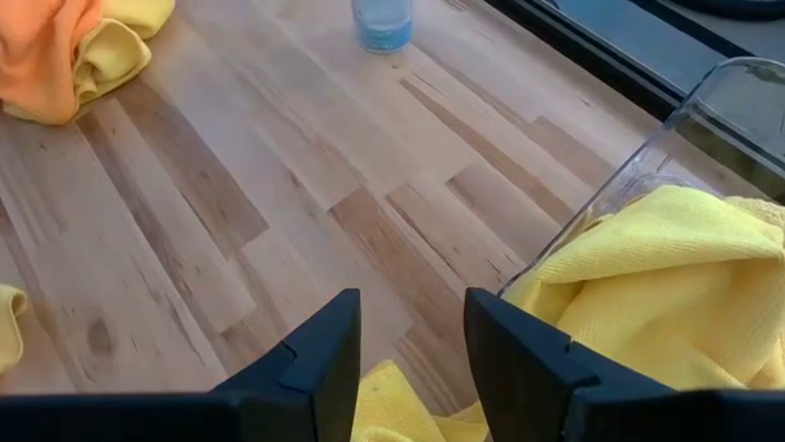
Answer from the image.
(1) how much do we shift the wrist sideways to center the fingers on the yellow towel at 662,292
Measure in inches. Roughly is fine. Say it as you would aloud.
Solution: five inches to the right
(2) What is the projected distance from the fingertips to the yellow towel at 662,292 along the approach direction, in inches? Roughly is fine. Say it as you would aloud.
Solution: four inches
